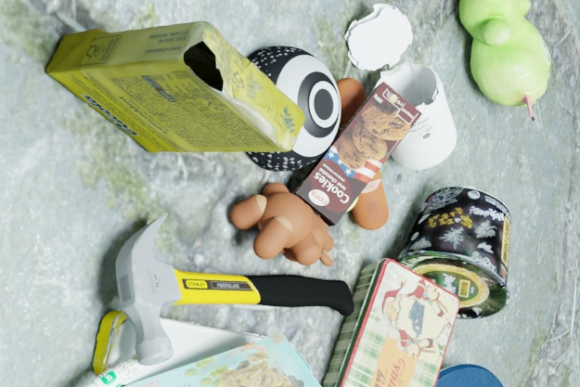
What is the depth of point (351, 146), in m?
0.836
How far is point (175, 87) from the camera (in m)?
0.613
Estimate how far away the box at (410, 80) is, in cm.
92.5
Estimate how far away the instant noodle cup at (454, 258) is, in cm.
99.1
